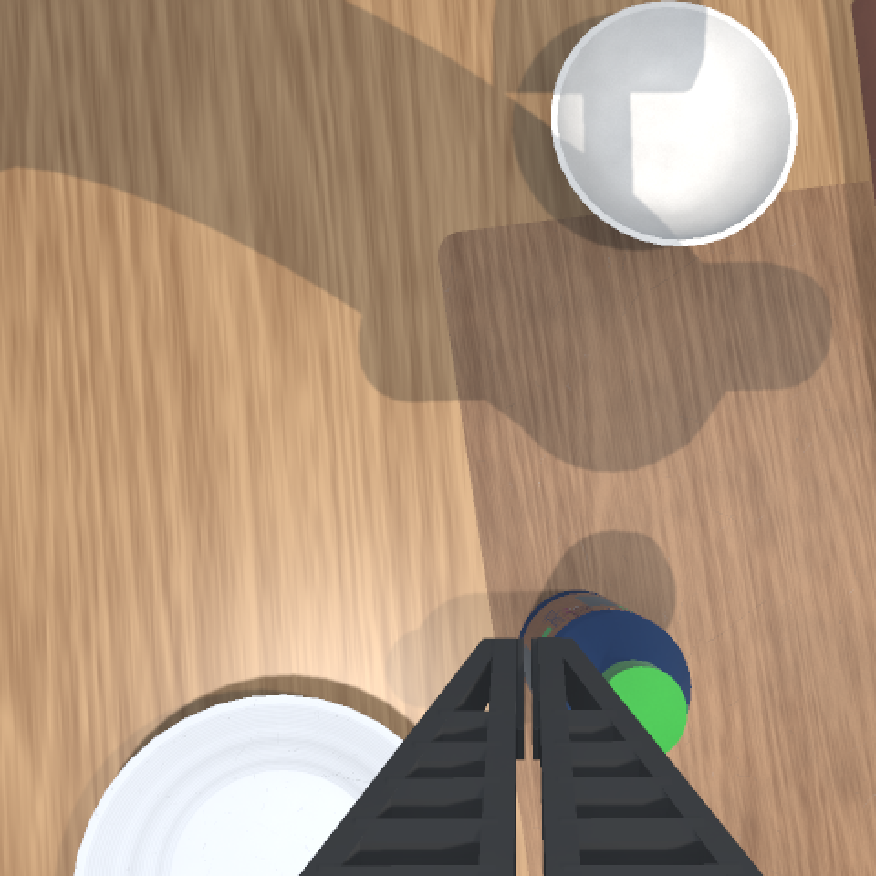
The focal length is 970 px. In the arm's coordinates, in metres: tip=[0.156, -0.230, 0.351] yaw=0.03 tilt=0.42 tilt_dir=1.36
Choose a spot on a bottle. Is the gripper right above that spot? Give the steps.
Bottle: pixel (621, 657)
Spot straight below the gripper: (457, 551)
Gap right in the picture ≈ 0.052 m
Gap up in the picture ≈ -0.031 m
Picture right, in the arm's axes = (cos(yaw), sin(yaw)) = (cos(0.03), sin(0.03)) = (1.000, 0.030)
Picture up, in the arm's axes = (-sin(yaw), cos(yaw)) = (-0.030, 1.000)
Move = gap right × picture right + gap up × picture up = 0.052 × (1.000, 0.030) + (-0.031) × (-0.030, 1.000) = (0.053, -0.029) m
Goal = tip + move = (0.156, -0.230) + (0.053, -0.029) = (0.209, -0.259) m
Length of the move = √(0.053² + (-0.029)²) = 0.060 m
Lined up (within 0.02 m)? 0.060 ≥ 0.02, so no
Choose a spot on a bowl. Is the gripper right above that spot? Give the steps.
Bowl: pixel (674, 123)
Spot straight below the gripper: (457, 551)
Gap right in the picture ≈ 0.104 m
Gap up in the picture ≈ 0.202 m
Picture right, in the arm's axes = (cos(yaw), sin(yaw)) = (cos(0.03), sin(0.03)) = (1.000, 0.030)
Picture up, in the arm's axes = (-sin(yaw), cos(yaw)) = (-0.030, 1.000)
Move = gap right × picture right + gap up × picture up = 0.104 × (1.000, 0.030) + 0.202 × (-0.030, 1.000) = (0.098, 0.205) m
Goal = tip + move = (0.156, -0.230) + (0.098, 0.205) = (0.254, -0.025) m
Length of the move = √(0.098² + 0.205²) = 0.227 m
Lined up (within 0.02 m)? 0.227 ≥ 0.02, so no
